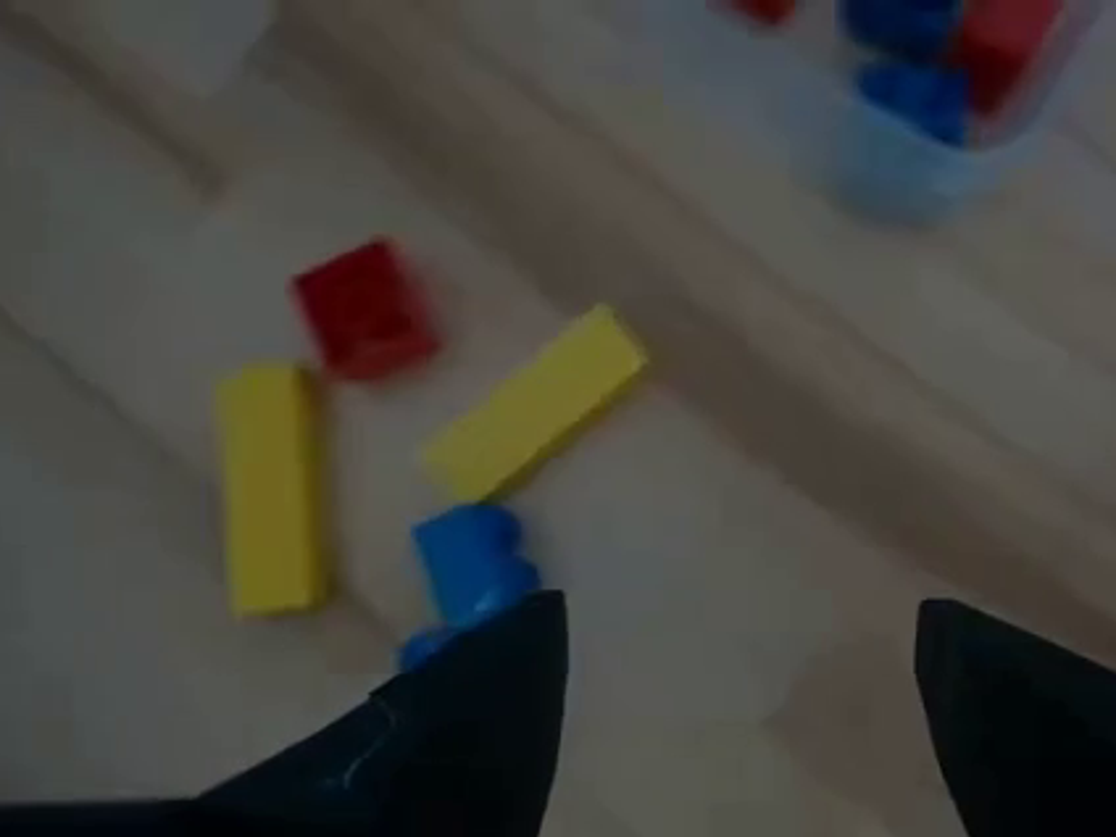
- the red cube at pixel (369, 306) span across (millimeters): 34
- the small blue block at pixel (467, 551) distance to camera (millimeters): 233
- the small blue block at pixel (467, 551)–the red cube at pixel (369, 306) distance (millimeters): 79
